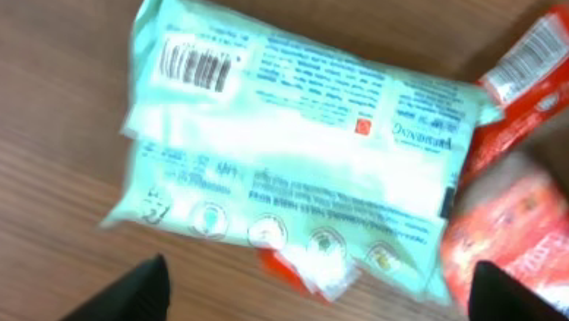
Give me the side offset to the packet, measured from the fingertips. (in mm)
left 8mm
How much does the wrist need to advance for the fingertips to be even with the packet (mm)?
62mm
